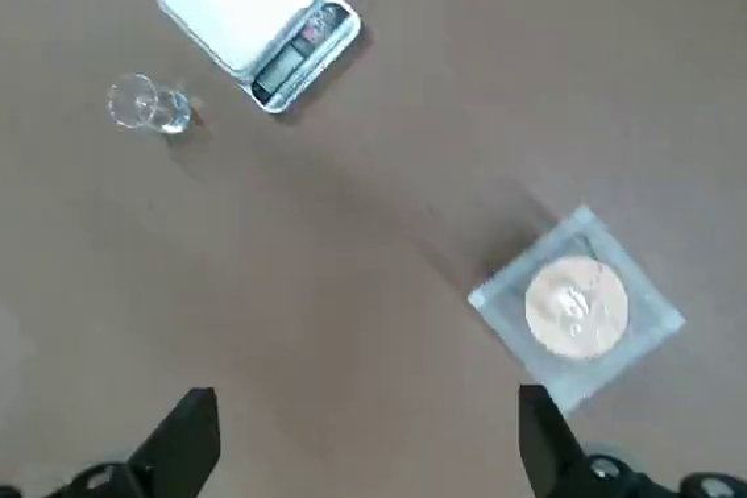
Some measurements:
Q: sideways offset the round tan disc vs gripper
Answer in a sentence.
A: The lateral offset of the round tan disc from the gripper fingertips is 15.1 cm to the right.
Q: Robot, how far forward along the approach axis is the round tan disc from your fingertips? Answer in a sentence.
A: Depth-wise, along the approach, the round tan disc lies in front of the fingers by 25.8 cm.
